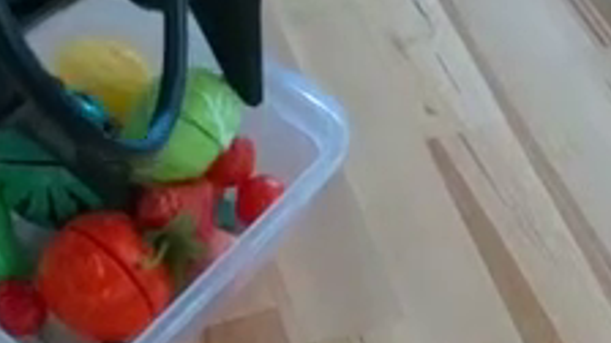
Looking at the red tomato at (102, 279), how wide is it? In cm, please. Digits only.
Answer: 4.4
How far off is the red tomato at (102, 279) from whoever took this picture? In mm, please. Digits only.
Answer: 349
